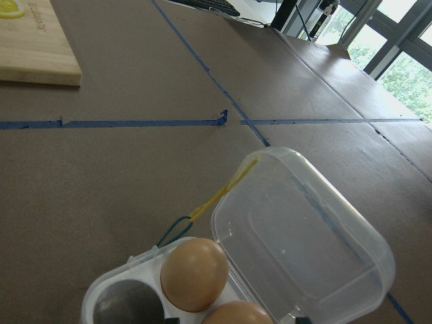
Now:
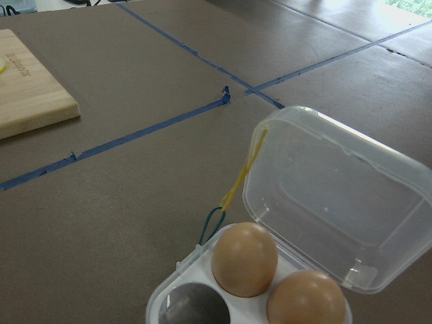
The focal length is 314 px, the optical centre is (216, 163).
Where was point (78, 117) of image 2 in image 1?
[77, 86]
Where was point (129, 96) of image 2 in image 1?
[133, 86]
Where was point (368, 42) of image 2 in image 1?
[362, 117]
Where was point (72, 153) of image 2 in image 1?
[60, 118]
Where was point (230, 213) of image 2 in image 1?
[195, 226]
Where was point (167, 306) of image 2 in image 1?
[105, 296]
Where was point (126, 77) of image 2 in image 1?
[136, 67]
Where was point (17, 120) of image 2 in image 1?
[17, 68]
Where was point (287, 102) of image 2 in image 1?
[276, 144]
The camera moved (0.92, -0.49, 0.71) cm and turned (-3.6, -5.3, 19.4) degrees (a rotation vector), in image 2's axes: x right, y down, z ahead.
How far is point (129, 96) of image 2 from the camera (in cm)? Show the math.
Same point in image 1: (133, 86)
Lens distortion: small
Without the rotation = (133, 86) rotated by (3.6, 5.3, -19.4) degrees = (138, 94)
Disparity in x = 138 - 129 = 9 px, too small to triangulate
Depth ≈ 40.5 cm
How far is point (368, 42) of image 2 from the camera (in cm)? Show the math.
Same point in image 1: (362, 117)
Lens distortion: small
Without the rotation = (362, 117) rotated by (3.6, 5.3, -19.4) degrees = (372, 40)
Disparity in x = 372 - 368 = 4 px, too small to triangulate
Depth ≈ 69.1 cm
